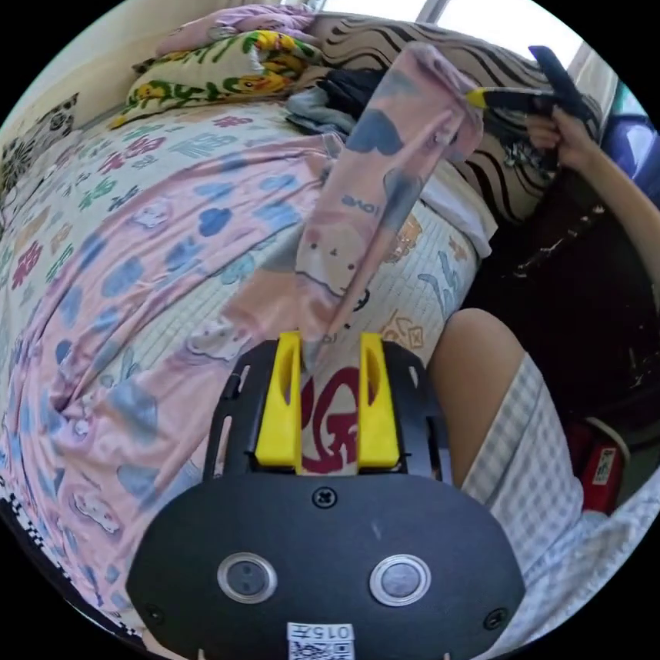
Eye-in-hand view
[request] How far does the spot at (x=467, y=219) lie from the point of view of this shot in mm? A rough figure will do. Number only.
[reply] 614
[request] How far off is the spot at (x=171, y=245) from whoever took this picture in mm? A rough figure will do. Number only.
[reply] 367
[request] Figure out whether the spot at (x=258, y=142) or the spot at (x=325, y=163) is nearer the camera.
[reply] spot at (x=325, y=163)
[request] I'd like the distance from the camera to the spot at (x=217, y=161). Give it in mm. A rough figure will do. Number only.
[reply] 464
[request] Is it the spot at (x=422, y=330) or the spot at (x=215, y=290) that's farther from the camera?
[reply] spot at (x=422, y=330)
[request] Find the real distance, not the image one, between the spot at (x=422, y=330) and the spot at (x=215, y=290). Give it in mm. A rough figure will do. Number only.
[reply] 417
